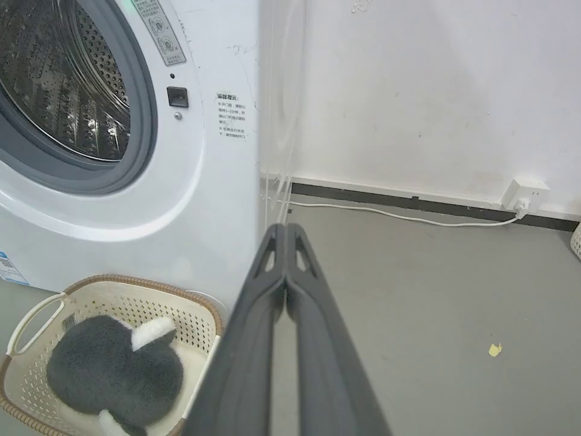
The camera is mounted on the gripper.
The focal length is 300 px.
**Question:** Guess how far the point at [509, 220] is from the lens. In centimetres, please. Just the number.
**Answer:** 92.4

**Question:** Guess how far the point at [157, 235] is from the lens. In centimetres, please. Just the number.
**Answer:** 44.4

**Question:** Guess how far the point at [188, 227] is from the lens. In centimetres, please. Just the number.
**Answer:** 42.3

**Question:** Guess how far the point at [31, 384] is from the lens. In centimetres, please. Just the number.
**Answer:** 42.9

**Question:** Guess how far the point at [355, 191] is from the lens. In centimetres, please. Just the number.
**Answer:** 94.4

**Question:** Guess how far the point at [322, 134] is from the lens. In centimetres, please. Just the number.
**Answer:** 85.4

